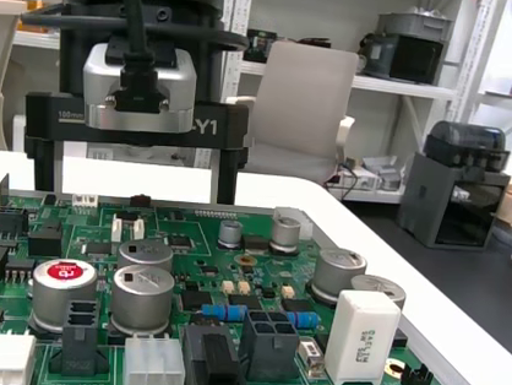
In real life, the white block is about 2.6 cm long.
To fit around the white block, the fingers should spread 1.6 cm.
